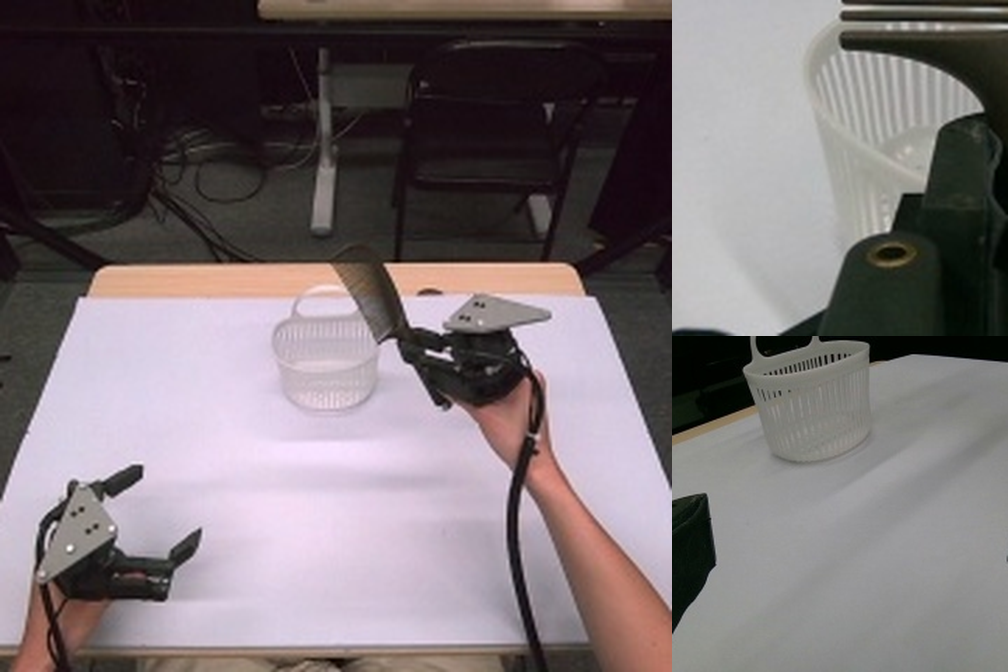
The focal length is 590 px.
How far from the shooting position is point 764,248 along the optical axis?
304mm

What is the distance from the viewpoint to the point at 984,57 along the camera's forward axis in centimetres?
8.2

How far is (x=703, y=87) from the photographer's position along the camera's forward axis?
1.301ft

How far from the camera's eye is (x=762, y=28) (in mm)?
436

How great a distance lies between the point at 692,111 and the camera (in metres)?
0.381

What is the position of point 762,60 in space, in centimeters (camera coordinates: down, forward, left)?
(-7.2, 41.1, 4.9)

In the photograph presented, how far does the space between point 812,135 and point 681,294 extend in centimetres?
11.2

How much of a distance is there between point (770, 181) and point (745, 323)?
8.3 cm

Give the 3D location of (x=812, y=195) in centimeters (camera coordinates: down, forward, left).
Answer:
(1.4, 32.4, 1.2)

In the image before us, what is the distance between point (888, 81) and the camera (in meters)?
0.293

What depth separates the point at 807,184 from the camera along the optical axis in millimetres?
330

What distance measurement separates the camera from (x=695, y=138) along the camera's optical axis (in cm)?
36.4

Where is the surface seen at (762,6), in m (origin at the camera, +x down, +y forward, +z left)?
(-0.121, 0.457, 0.055)

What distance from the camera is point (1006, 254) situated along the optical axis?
3.37 inches

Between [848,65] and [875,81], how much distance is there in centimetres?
2.0

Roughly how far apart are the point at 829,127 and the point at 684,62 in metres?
0.220
